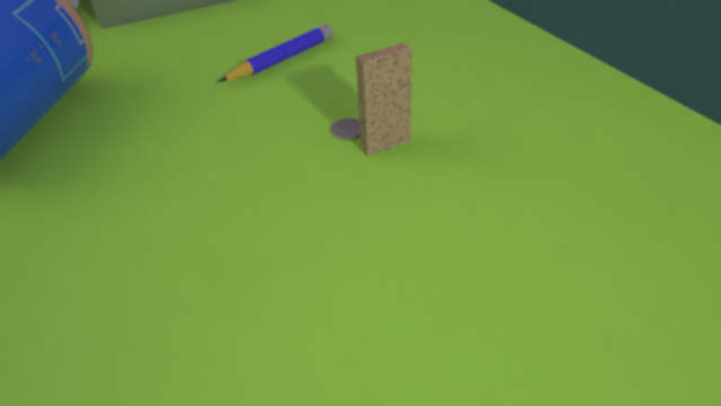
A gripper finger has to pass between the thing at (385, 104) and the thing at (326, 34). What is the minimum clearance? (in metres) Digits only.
0.106
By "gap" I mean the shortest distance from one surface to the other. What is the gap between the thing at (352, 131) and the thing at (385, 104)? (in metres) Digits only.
0.009
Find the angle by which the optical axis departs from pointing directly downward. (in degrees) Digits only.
46
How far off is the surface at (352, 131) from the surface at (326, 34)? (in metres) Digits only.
0.109
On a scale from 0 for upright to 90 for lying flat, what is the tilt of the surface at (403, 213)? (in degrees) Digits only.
90
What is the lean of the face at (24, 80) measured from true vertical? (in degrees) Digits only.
7
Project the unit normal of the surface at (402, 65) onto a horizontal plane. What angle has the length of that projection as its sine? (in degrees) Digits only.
90
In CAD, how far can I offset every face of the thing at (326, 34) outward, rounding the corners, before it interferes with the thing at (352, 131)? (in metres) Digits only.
0.078
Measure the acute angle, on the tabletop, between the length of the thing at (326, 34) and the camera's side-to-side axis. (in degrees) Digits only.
42
